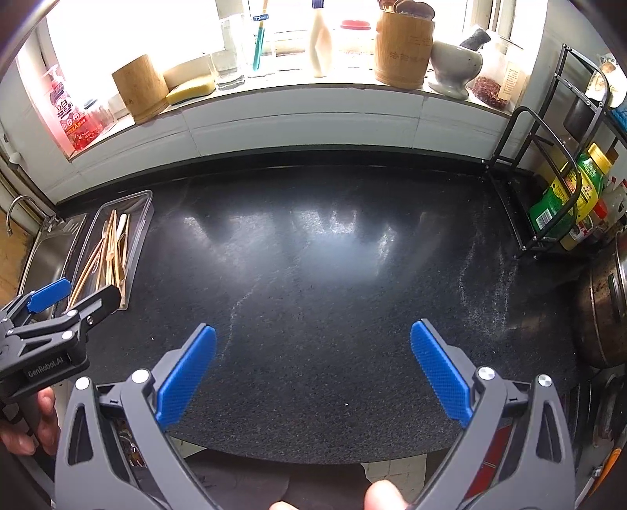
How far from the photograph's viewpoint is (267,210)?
1.326ft

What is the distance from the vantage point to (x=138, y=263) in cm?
37.0

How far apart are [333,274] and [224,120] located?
33.7cm

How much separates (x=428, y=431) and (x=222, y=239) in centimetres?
43.1

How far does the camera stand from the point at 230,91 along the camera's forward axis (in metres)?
0.324

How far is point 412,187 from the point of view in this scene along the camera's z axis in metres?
0.418

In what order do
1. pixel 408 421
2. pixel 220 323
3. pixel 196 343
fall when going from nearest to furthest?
1. pixel 196 343
2. pixel 408 421
3. pixel 220 323

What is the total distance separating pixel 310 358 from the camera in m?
0.291

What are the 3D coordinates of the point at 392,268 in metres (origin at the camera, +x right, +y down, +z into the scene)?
(0.115, 0.015, 0.345)

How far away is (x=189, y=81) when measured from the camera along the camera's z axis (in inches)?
12.62

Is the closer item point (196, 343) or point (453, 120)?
point (196, 343)

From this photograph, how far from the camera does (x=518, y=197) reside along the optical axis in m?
0.372

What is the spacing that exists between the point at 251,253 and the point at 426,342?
0.314 m

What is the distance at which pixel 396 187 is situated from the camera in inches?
16.48

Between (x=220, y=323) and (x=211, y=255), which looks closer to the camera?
(x=220, y=323)

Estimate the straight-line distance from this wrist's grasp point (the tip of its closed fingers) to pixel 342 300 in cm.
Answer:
20.2

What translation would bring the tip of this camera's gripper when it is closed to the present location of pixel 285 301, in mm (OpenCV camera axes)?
(-42, 24, 199)

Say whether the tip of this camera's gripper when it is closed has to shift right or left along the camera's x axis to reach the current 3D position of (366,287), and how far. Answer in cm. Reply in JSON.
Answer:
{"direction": "right", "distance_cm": 7.1}

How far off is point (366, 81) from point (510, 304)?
44.5 cm

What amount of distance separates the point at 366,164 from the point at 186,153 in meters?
0.381

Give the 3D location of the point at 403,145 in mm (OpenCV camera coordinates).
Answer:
(172, -219, 412)

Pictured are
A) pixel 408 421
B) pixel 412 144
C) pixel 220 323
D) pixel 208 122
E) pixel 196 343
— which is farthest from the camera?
pixel 412 144

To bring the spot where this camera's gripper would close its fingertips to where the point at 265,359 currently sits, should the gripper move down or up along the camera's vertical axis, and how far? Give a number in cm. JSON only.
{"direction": "down", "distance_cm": 9.7}

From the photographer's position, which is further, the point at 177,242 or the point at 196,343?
the point at 177,242

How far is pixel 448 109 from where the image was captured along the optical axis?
12.74 inches

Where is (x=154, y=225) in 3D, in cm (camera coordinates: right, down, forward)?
(-32.6, -6.6, 41.0)

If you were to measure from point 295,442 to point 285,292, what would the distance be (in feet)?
0.689
